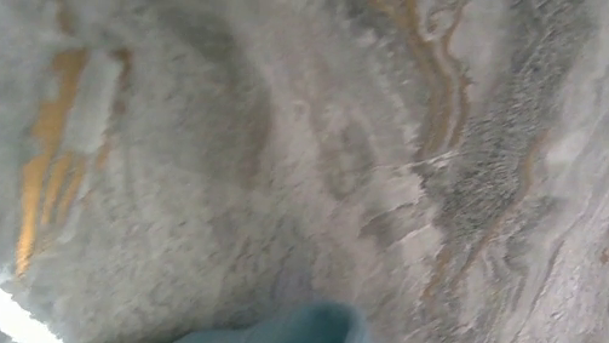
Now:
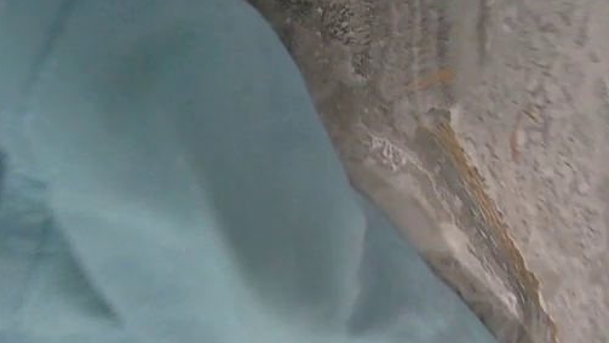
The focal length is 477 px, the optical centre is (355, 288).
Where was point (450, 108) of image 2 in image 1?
out of view
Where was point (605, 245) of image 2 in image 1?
out of view
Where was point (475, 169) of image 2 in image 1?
out of view
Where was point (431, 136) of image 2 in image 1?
out of view
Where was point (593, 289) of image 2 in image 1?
out of view
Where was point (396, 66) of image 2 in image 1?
out of view
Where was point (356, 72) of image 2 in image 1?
out of view
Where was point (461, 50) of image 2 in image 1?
out of view
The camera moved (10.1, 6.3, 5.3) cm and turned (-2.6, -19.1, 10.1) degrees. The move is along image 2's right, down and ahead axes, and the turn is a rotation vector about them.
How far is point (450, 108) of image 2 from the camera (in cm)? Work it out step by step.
Match in image 1: out of view, so can't triangulate
Depth by eye ≈ 12.7 cm
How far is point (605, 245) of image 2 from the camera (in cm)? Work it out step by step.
Match in image 1: out of view, so can't triangulate
Depth by eye ≈ 17.0 cm
